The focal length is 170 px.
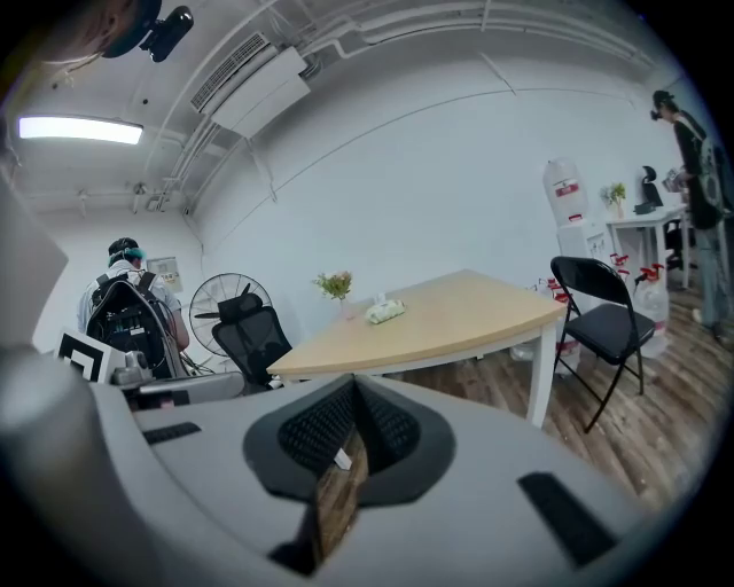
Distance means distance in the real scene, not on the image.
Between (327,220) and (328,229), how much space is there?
84 millimetres

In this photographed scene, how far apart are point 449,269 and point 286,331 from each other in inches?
69.89

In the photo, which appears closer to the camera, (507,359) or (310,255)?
(507,359)

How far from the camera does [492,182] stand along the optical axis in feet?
3.257

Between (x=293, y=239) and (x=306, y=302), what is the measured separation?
2.122 feet

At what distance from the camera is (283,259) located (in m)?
1.690

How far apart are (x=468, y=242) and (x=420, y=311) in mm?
854

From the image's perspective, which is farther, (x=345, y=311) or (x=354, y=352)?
(x=345, y=311)

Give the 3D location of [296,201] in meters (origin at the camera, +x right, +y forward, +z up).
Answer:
(-0.629, 1.521, 0.894)

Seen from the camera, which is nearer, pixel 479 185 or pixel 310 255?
pixel 479 185

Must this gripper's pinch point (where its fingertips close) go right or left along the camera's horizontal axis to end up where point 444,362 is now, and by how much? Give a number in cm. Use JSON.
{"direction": "right", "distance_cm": 22.8}

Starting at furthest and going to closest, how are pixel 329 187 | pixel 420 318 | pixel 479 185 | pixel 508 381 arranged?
pixel 329 187 > pixel 479 185 > pixel 508 381 > pixel 420 318

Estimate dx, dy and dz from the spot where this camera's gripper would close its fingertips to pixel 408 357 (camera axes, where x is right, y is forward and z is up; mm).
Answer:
(132, 322, -117)

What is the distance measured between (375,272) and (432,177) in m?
0.888

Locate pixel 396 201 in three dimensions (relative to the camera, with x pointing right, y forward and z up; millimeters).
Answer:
(278, 1257, 721)

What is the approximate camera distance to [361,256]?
1.429m

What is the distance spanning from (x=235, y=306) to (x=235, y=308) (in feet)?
0.056

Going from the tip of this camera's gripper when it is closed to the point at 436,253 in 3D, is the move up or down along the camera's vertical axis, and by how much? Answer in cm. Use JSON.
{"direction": "up", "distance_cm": 34.8}

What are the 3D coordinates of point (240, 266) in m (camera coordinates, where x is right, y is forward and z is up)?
(-1.540, 1.939, 0.332)

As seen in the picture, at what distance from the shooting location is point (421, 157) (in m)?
1.119

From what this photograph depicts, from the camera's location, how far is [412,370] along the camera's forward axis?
4.712 feet

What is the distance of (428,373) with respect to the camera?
132.4 cm

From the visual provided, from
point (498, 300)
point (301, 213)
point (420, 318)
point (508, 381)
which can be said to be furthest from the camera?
point (301, 213)

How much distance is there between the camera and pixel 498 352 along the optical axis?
1.171 m

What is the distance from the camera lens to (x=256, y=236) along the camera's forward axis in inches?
69.34

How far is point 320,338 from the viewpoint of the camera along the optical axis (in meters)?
0.819

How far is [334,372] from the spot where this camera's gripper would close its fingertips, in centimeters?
46.2
